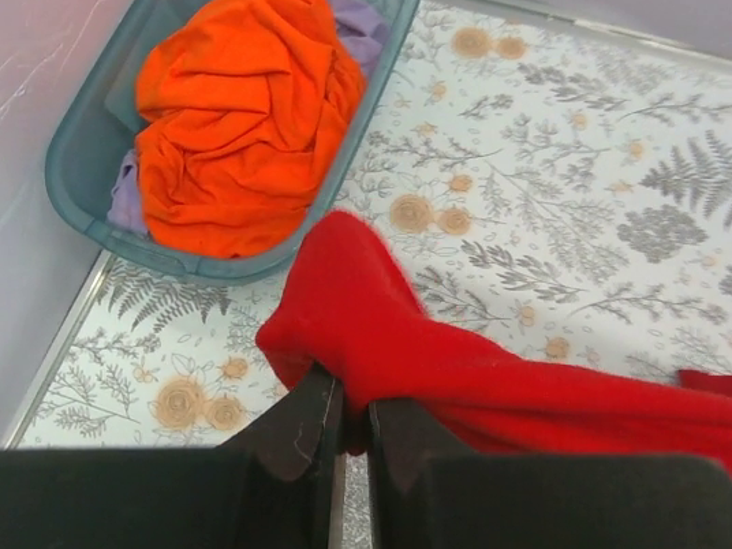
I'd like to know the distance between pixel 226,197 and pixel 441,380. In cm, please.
About 39.9 cm.
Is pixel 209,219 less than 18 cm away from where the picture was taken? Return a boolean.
False
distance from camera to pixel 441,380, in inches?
About 4.6 in.
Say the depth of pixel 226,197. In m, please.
About 0.478 m.
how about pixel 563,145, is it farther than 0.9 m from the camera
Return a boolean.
False
